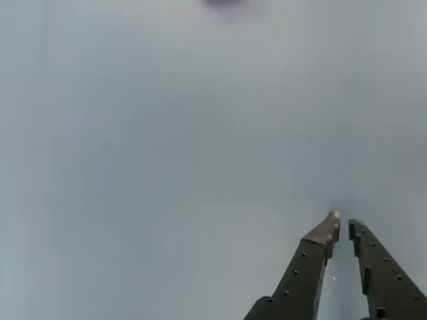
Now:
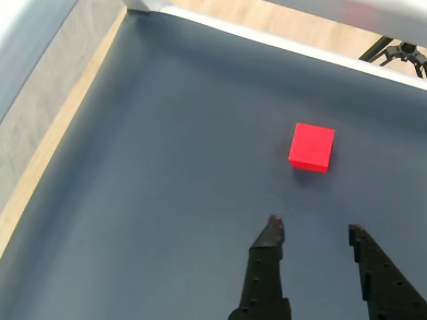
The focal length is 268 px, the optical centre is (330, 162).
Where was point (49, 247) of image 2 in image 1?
out of view
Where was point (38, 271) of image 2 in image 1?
out of view
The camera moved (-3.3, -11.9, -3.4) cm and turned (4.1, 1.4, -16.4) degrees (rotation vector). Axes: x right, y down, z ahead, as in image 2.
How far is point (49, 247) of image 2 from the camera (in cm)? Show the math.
Match in image 1: out of view, so can't triangulate
Depth by eye ~ 21.0 cm
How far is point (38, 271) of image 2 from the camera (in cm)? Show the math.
Match in image 1: out of view, so can't triangulate
Depth by eye ~ 20.6 cm
